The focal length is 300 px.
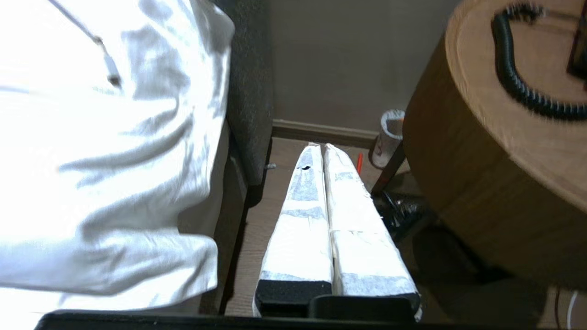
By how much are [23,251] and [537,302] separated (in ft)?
3.34

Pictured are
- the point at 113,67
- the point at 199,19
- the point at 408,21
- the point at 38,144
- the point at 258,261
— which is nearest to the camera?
the point at 38,144

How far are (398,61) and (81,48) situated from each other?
63.7 cm

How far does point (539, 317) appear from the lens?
734mm

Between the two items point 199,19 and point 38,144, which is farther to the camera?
point 199,19

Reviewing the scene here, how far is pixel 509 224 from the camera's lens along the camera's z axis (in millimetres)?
318

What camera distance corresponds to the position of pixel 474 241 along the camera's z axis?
0.38 m

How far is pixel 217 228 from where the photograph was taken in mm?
539

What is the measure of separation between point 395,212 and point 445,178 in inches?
20.83

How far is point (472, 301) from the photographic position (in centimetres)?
75.2

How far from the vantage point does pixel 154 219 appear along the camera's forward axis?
0.28 meters

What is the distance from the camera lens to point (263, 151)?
78.3 centimetres

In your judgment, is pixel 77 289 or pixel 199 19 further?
pixel 199 19

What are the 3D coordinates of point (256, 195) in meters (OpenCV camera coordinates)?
(-0.109, 0.081, 0.896)

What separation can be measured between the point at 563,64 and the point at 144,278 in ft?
1.59

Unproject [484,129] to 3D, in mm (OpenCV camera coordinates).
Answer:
(186, -39, 286)

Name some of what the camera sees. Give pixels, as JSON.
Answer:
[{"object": "cord", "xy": [518, 83]}]

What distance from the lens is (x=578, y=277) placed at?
1.057 feet
